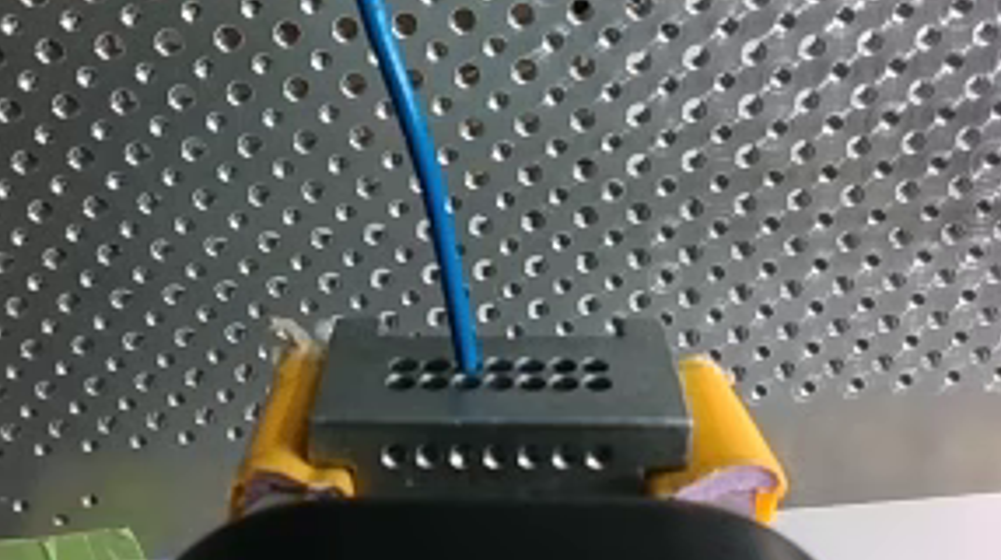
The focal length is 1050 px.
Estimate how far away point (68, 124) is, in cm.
37.1
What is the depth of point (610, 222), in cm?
39.9
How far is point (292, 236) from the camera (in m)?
0.40
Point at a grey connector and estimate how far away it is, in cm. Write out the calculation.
Location: (495, 397)
Edge pixels: (313, 407), (687, 407)
Span in the image = 687 - 313 = 374 px
Physical span ≈ 4.1 cm
Depth = focal length × physical span / span in the image = 1050 × 4.1 / 374 = 11.5 cm
